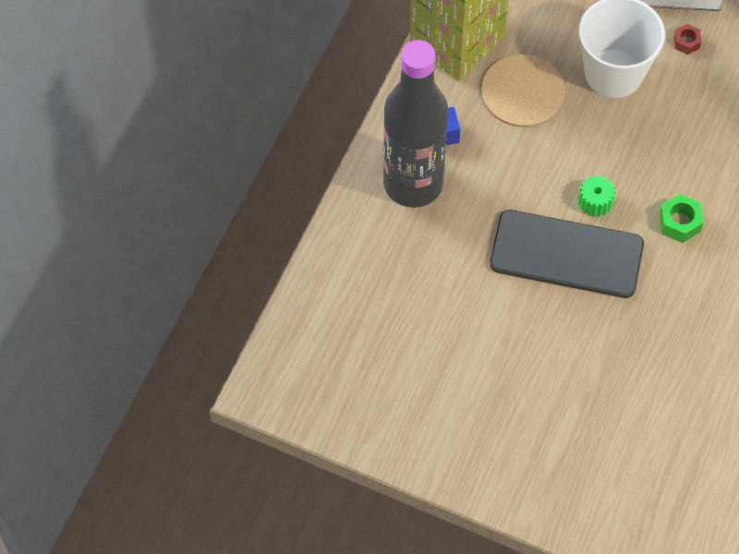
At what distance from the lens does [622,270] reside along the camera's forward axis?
197.5cm

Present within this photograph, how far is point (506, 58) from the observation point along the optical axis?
6.856 feet

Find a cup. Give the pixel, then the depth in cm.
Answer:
(619,45), 209.0 cm

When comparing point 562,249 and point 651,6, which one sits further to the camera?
point 651,6

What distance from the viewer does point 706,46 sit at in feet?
6.894

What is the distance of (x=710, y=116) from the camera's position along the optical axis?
2.063 m

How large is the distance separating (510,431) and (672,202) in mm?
287

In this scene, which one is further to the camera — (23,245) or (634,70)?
(23,245)

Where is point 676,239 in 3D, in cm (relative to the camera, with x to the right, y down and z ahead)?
(30.2, -3.7, 199.7)

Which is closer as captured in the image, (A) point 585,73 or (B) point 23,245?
(A) point 585,73

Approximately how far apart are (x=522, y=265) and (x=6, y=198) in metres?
0.569

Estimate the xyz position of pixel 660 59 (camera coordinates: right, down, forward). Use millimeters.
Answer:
(299, -224, 2094)

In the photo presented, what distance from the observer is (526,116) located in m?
2.058

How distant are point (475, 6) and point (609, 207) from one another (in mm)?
237

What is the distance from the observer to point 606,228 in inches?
78.61

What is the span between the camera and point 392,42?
10.427 ft

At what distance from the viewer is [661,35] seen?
2.017 meters

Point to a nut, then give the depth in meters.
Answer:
(690, 33), 2.101 meters

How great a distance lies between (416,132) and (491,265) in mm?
170
